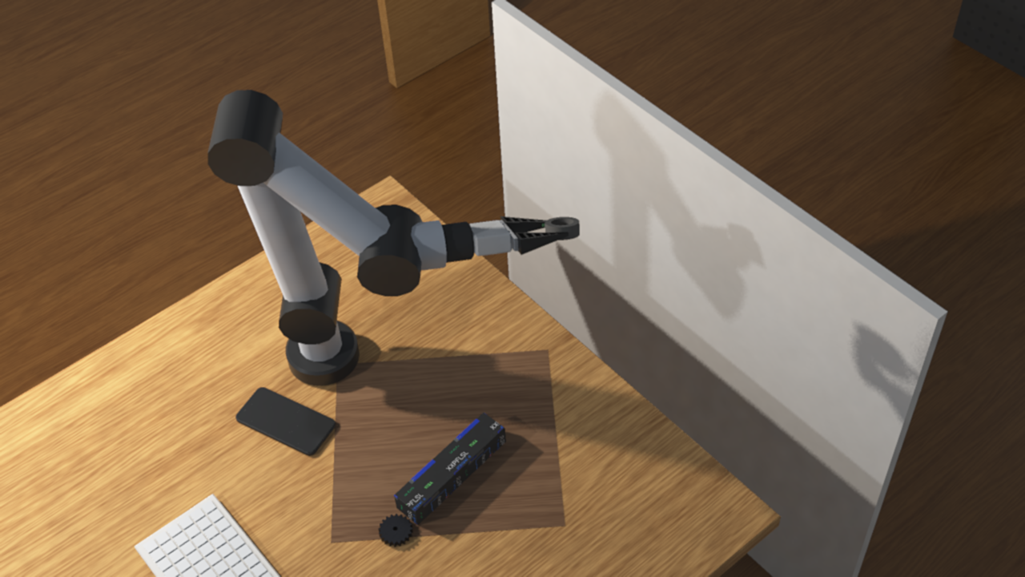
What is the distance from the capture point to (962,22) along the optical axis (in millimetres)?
3527

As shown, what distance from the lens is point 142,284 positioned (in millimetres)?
3109

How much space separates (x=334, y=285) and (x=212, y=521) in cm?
38.2

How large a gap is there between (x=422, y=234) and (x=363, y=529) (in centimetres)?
43.6

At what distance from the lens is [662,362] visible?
2440mm

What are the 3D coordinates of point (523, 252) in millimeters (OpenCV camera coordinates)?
(15, -48, 1753)

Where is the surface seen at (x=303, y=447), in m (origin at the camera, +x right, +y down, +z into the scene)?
(-0.311, 0.236, 1.930)

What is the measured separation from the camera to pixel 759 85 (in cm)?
348.6

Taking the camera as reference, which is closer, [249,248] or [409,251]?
[409,251]

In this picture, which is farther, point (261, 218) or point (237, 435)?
point (237, 435)

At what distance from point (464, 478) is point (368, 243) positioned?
0.390 metres

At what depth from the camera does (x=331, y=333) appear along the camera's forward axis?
1925 mm

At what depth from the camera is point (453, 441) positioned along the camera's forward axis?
6.205ft

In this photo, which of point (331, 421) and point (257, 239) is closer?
point (331, 421)

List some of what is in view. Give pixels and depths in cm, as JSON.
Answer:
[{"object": "gear", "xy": [391, 532], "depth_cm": 182.9}, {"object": "box", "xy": [450, 468], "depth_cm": 186.2}]

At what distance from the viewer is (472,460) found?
1.874 meters

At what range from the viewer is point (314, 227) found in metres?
2.234

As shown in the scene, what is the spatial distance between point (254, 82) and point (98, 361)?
1.659 meters
